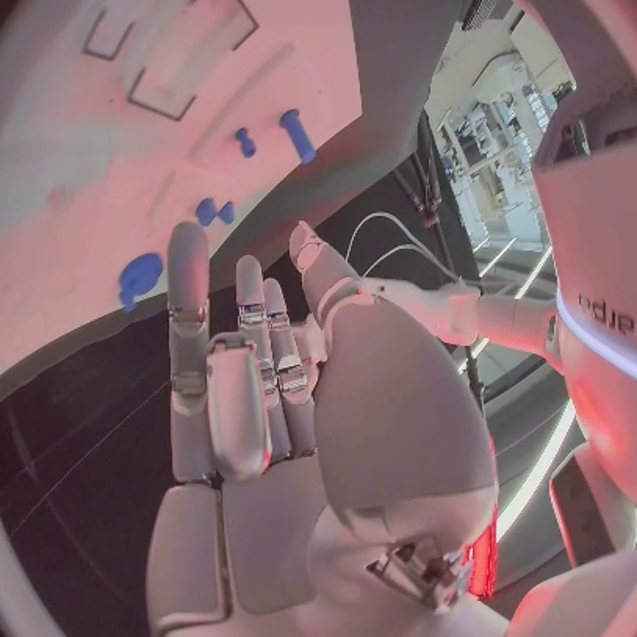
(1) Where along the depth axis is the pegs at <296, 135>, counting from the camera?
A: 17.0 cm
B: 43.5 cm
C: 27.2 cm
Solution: A
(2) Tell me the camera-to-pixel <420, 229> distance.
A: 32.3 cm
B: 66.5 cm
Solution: B
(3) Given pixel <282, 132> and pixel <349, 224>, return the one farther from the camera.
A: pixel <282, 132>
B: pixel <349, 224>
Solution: B
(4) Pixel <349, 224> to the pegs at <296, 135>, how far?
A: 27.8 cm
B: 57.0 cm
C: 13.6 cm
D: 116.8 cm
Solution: B
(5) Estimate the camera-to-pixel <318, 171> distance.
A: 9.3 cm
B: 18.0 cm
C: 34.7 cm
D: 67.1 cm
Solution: C
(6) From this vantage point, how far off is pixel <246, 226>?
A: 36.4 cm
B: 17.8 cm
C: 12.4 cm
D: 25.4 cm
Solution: A
